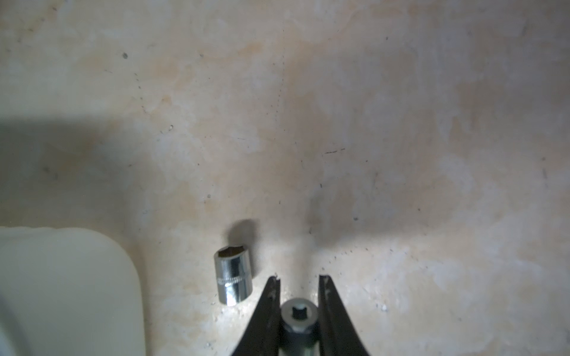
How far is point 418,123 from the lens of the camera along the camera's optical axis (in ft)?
0.402

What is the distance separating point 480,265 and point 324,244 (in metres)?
0.097

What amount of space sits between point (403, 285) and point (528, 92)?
5.23 inches

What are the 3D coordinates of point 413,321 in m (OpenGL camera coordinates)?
(0.077, -0.088, -0.128)

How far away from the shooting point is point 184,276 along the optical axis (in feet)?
0.437

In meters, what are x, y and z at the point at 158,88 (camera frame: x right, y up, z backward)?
(-0.087, 0.052, -0.129)

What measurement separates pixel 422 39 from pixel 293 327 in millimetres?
156

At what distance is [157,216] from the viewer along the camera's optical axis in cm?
13.2

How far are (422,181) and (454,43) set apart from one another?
7.9 cm

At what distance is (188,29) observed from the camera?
126mm

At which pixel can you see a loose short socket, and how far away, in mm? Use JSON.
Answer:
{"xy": [233, 275], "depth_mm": 113}

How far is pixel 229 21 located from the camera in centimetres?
12.5

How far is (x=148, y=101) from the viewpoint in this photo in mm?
129

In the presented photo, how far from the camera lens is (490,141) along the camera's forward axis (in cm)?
12.1

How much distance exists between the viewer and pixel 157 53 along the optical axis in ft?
0.418

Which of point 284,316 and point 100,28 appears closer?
point 284,316

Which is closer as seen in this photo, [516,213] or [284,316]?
[284,316]
